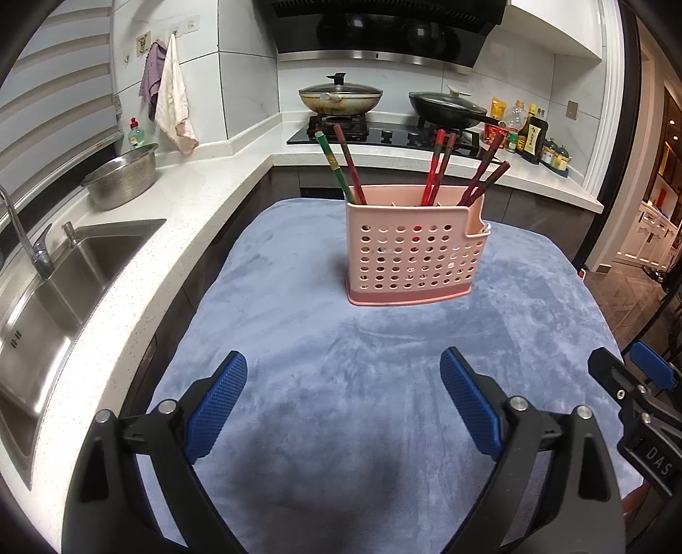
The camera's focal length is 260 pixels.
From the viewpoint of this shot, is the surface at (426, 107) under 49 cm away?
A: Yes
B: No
B
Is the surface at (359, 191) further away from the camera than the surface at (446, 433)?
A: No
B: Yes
B
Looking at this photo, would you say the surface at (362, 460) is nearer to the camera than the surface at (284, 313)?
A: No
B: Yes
B
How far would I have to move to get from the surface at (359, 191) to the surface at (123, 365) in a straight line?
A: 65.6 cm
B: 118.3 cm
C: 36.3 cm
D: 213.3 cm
C
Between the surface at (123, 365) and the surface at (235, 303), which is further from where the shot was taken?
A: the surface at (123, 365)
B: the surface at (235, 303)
B
